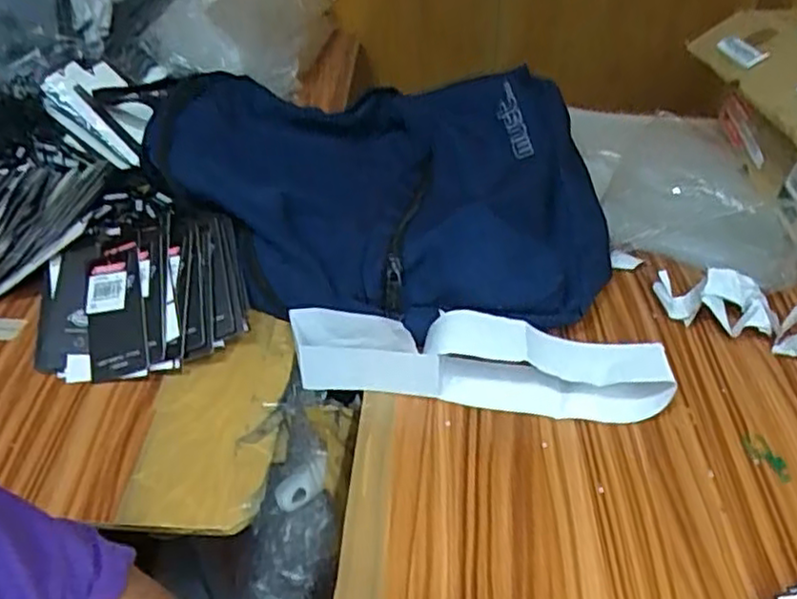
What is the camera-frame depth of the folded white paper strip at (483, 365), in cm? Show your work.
Edges: (292, 336), (676, 382)
Physical span across the view ≈ 29.8 cm
Span in pixels = √((676 - 292)² + (382 - 336)²) = 387 px
Focal length ≈ 700 px
Depth = focal length × physical span / span in pixels = 700 × 29.8 / 387 = 53.9 cm
